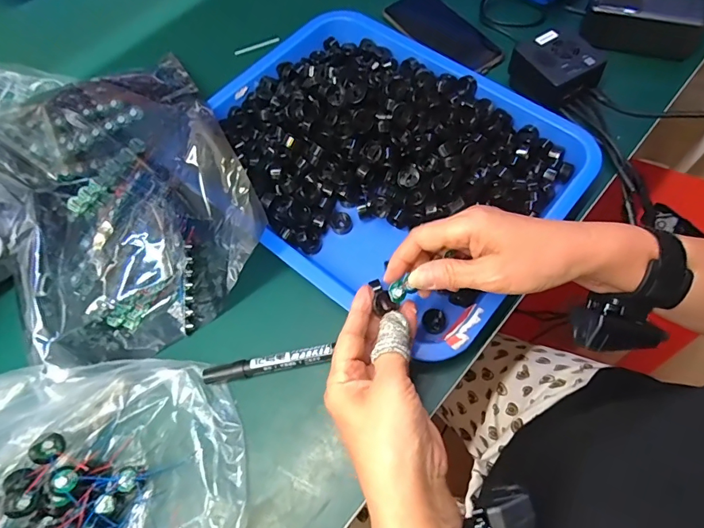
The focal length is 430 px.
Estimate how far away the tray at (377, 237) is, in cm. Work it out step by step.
Edge pixels: (215, 93), (500, 304)
Actual size ≈ 36.3 cm
Size in pixels = √((500 − 215)² + (304 − 93)²) = 355 px
Depth = focal length × actual size ÷ size in pixels = 430 × 36.3 ÷ 355 = 44.0 cm
